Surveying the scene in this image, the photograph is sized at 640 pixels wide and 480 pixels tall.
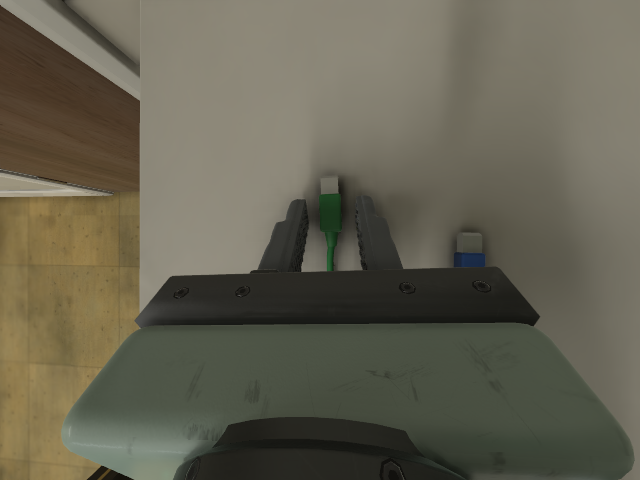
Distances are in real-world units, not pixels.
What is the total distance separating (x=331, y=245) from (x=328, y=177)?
0.05m

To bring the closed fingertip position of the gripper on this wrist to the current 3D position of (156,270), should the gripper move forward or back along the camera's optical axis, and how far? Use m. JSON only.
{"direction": "forward", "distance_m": 0.022}

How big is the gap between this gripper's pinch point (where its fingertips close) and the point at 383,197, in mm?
39

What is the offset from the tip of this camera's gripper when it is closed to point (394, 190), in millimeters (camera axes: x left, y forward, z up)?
(-45, 5, 15)

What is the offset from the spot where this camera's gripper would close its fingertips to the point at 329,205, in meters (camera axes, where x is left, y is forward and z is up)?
(0.001, -0.003, 0.003)

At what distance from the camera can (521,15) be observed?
15.9cm

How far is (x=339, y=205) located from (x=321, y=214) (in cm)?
1.4

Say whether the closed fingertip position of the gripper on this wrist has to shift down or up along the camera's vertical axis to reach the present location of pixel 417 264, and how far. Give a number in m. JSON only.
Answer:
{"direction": "down", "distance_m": 0.038}

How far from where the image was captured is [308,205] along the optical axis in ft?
0.57

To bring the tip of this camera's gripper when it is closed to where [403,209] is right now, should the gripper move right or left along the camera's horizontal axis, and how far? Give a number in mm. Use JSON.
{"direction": "right", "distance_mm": 51}

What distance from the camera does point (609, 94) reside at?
6.09 inches

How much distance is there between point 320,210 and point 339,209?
13 mm

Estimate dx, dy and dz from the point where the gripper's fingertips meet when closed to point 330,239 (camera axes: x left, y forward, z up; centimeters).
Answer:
(0.1, -0.1, -2.0)

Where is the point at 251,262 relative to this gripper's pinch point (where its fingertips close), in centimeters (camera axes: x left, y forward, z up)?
(5.9, 1.5, -3.7)

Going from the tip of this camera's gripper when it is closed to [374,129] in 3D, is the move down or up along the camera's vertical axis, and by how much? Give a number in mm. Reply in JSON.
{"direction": "up", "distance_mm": 59}

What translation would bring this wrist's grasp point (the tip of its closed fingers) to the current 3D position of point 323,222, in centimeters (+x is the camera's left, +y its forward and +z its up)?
(0.6, -0.3, -0.9)

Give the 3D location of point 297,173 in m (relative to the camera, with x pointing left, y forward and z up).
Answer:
(0.017, 0.174, 0.049)

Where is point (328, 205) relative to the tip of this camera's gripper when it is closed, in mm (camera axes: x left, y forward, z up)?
(2, -3, 3)

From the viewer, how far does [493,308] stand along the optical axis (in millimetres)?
62

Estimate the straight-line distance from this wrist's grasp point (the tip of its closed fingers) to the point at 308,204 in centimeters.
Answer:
2.1
